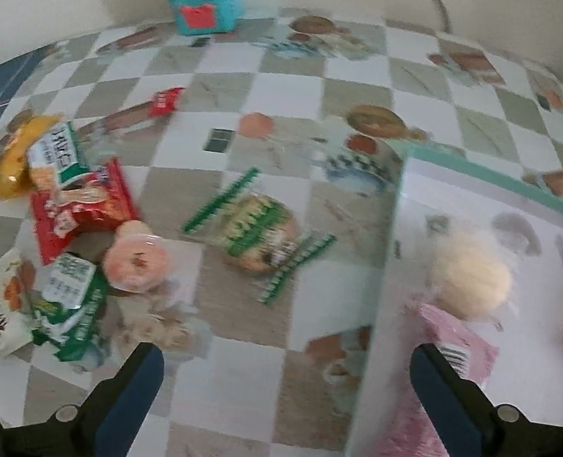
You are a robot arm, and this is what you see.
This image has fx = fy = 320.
depth reading for the checkered bench seen at (234, 427):
0.168 m.
the surface at (526, 247) camera depth:
0.207 m.
the surface at (500, 195) depth (from camera):
0.220 m.
distance from camera to the surface at (411, 55):
0.308 m.
